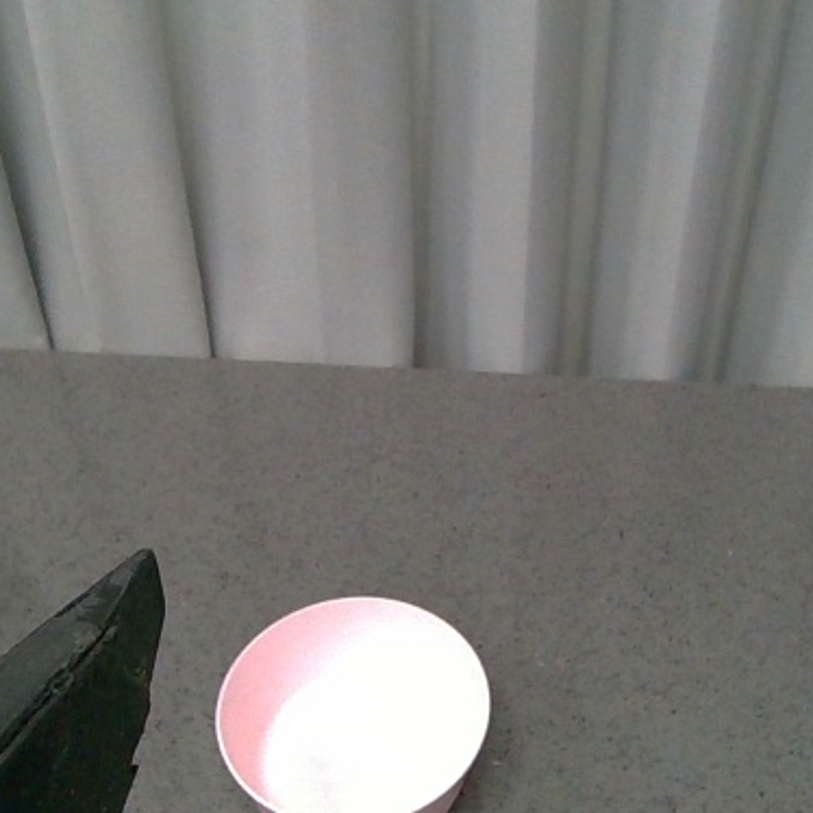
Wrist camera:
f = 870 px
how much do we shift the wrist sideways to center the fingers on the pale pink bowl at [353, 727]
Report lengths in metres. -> left: 0.046 m
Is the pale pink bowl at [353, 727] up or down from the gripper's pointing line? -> down
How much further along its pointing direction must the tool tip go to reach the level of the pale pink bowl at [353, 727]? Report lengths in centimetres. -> 20.8 cm
